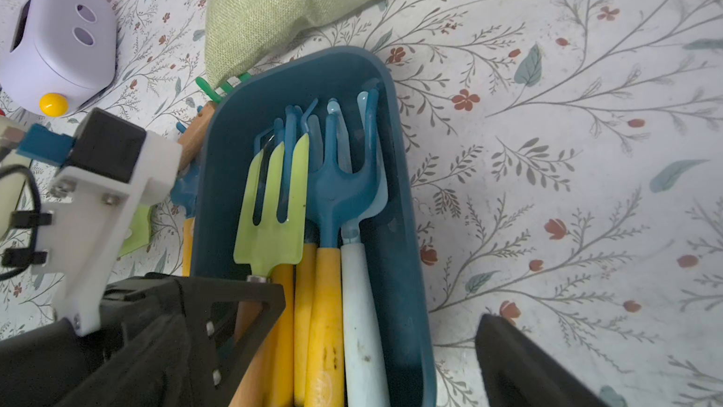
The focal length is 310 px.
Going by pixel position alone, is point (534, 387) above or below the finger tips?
below
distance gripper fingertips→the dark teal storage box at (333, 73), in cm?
19.2
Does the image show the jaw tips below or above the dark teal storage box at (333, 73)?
below
